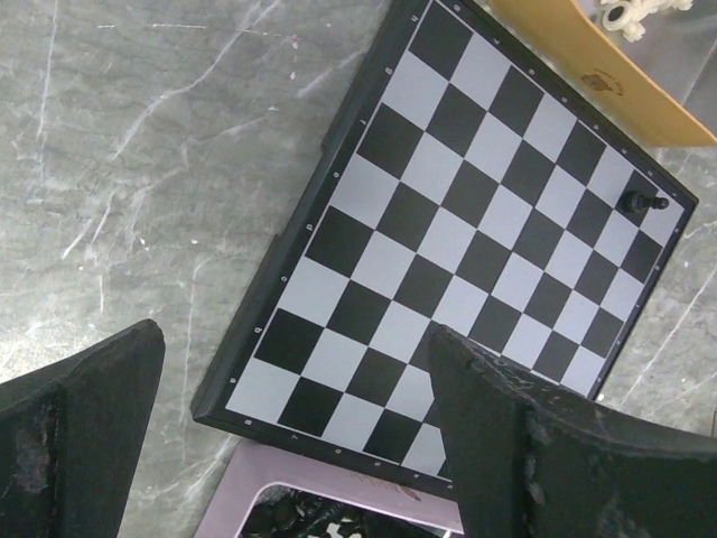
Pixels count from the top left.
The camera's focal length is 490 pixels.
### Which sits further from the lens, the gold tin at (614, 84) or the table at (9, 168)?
gold tin

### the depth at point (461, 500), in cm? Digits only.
11.7

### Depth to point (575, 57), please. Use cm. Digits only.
31.0

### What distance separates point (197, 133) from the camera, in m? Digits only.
0.246

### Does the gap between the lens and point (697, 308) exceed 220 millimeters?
Yes.

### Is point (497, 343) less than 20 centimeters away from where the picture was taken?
No.

